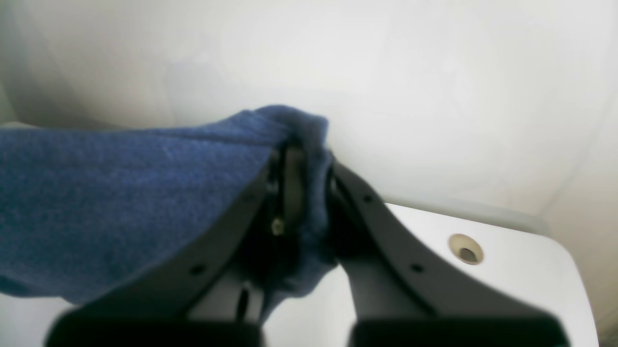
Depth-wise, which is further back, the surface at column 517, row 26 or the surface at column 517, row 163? surface at column 517, row 163
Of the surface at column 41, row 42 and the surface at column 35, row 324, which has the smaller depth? surface at column 35, row 324
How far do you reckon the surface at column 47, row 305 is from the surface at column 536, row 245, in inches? 33.1
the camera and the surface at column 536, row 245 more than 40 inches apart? No.
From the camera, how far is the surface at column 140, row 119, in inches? 21.7
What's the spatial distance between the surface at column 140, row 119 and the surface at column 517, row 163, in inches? 29.7
